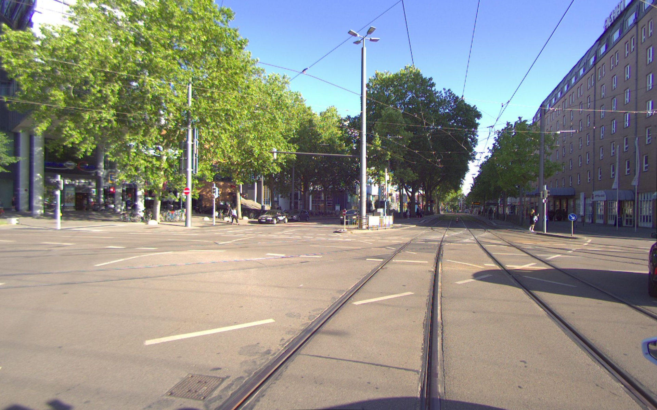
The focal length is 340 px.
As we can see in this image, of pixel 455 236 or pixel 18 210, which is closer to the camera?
pixel 455 236

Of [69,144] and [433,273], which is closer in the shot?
[433,273]

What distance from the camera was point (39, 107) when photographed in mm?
26219

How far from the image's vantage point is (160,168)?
29.5 metres

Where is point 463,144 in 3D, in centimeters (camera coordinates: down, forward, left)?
(-888, 4931, -1945)

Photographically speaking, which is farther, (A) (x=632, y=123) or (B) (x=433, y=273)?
(A) (x=632, y=123)

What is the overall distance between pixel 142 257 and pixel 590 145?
59.9m

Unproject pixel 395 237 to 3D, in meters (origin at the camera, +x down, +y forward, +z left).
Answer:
(1.60, 18.50, -3.54)

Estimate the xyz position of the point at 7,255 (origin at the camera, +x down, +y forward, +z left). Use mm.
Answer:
(1435, 10481, 10060)

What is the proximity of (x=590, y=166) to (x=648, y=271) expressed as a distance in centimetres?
5511

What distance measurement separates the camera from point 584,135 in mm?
52397

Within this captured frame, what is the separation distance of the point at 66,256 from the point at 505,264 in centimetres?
1324

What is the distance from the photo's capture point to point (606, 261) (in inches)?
409

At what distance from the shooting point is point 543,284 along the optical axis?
23.2 feet

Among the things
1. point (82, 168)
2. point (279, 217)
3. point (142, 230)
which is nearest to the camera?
point (142, 230)

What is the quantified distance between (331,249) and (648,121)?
41.6m

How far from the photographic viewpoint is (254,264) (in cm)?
920

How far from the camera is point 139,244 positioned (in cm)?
1372

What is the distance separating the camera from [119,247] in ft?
41.4

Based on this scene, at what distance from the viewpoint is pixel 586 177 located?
5126 cm

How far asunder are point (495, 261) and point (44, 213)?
163ft

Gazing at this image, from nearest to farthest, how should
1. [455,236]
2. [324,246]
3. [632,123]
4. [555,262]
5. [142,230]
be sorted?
[555,262]
[324,246]
[455,236]
[142,230]
[632,123]

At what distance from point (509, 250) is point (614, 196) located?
36398 millimetres
